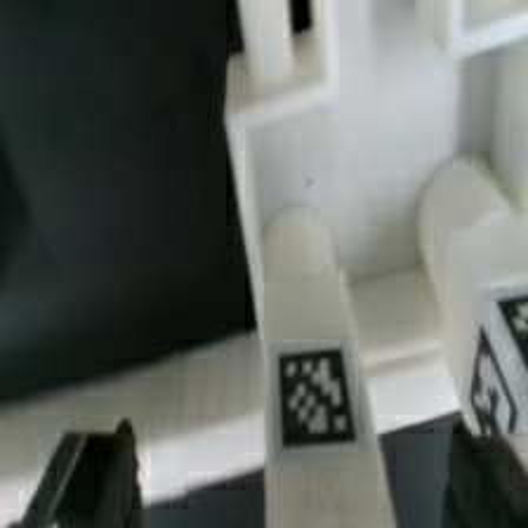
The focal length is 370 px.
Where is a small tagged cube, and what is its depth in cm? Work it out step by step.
Position in the image: (314, 392)
Edges: (274, 400), (354, 395)
Size in pixels = √((354 - 274)² + (400 - 395)²) = 80 px
True size ≈ 2.4 cm
Distance = focal length × true size / size in pixels = 370 × 2.4 / 80 = 11.1 cm
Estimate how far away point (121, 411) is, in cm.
17.7
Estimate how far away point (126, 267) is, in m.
0.164
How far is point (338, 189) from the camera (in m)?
0.155
